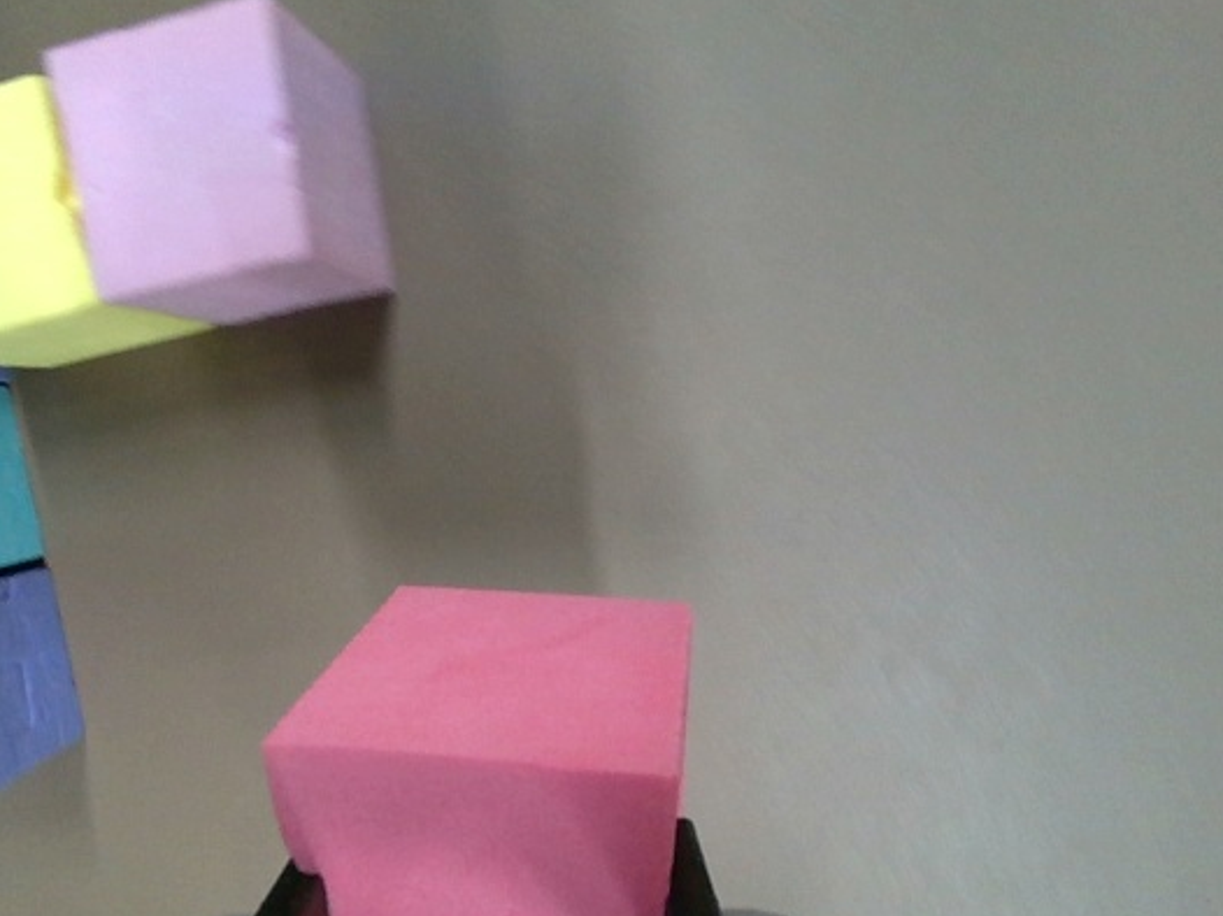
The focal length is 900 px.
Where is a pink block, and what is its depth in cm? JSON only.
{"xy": [475, 773], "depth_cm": 12.5}
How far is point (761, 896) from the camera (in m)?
0.281
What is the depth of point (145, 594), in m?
0.302
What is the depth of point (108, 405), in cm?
29.5
